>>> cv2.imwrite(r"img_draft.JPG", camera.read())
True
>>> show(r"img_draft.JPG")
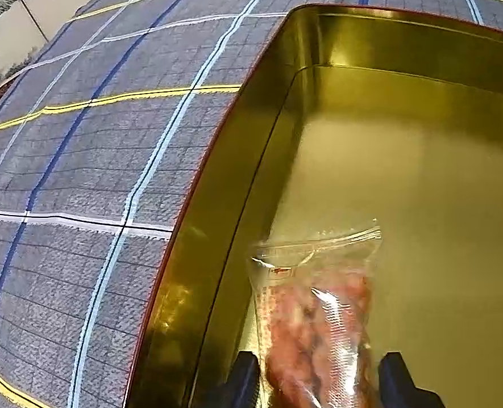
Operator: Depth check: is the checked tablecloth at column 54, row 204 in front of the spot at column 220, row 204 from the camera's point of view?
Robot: No.
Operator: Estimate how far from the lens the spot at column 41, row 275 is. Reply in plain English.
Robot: The scene depth at the spot at column 41, row 275 is 19 cm.
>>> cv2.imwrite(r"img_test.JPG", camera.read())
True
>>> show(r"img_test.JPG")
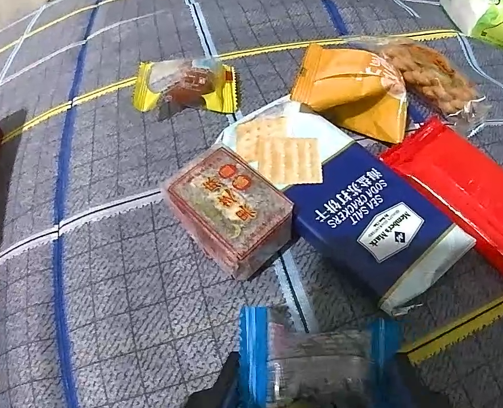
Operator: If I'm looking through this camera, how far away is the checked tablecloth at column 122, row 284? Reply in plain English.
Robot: Measured from the camera, the checked tablecloth at column 122, row 284 is 14 cm away.
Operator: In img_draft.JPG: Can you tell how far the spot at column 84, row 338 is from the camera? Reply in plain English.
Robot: Relative to the camera, the spot at column 84, row 338 sits at a depth of 16 cm.
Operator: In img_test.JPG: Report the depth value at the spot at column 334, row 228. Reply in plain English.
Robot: The spot at column 334, row 228 has a depth from the camera of 13 cm.
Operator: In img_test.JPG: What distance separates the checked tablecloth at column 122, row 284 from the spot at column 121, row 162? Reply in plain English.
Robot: A straight line from the checked tablecloth at column 122, row 284 to the spot at column 121, row 162 would be 7 cm long.
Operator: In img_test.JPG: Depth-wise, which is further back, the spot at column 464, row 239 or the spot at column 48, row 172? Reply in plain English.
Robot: Given the spot at column 464, row 239 and the spot at column 48, row 172, the farther one from the lens is the spot at column 48, row 172.
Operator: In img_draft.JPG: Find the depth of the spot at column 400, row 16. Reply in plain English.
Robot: The spot at column 400, row 16 is at a depth of 17 cm.
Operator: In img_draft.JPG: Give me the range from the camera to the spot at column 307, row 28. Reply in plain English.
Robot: Relative to the camera, the spot at column 307, row 28 sits at a depth of 19 cm.
